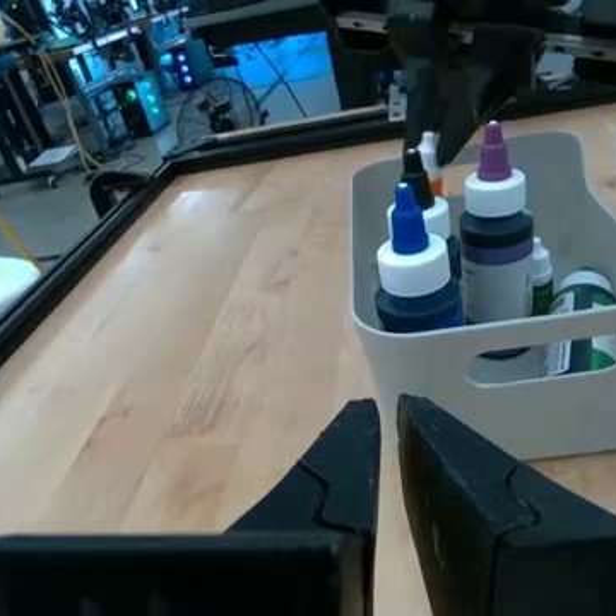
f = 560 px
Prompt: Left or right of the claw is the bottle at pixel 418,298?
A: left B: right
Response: B

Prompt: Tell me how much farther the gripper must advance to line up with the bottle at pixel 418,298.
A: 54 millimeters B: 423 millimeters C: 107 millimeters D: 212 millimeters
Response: C

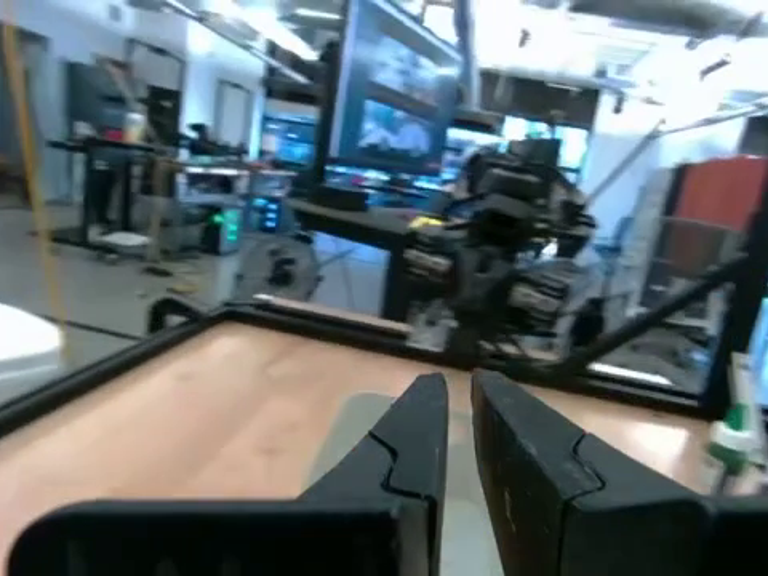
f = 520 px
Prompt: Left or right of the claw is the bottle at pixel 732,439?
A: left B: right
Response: B

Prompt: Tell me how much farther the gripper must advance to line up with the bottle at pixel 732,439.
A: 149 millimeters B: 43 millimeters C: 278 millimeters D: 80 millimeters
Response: C

